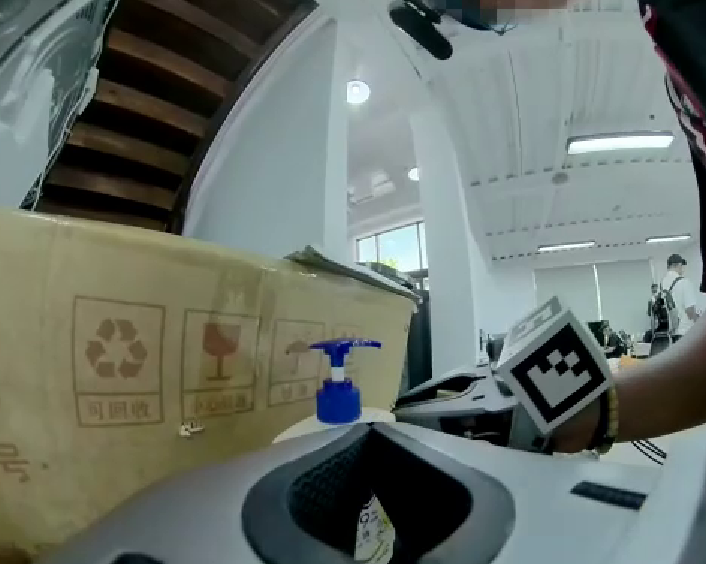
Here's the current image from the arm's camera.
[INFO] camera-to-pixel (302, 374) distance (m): 0.179
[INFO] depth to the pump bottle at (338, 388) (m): 0.136
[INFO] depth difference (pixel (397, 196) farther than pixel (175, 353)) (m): 3.574
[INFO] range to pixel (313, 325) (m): 0.189
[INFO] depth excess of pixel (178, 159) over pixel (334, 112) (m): 0.525
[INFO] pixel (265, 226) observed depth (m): 0.767
